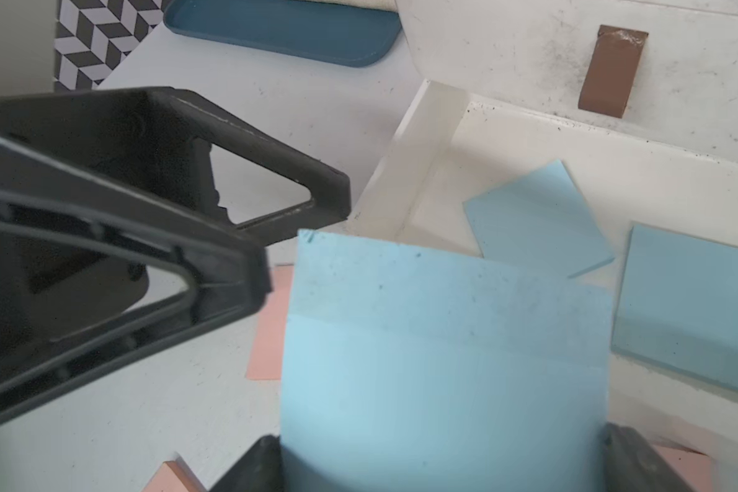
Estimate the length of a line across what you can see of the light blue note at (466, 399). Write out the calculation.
Real span ≈ 7.0 cm
Edges: (282, 397), (606, 402)
Apparent span = √((606 - 282)² + (402 - 397)²) = 324 px
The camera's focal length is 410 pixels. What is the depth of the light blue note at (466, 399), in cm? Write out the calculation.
Depth = focal length · real span / apparent span = 410 · 7.0 / 324 = 8.9 cm
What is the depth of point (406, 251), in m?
0.09
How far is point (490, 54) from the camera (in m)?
0.22
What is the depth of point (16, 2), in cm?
11.3
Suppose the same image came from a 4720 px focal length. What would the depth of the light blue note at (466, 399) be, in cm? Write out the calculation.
Depth = focal length · real span / apparent span = 4720 · 7.0 / 324 = 102.0 cm
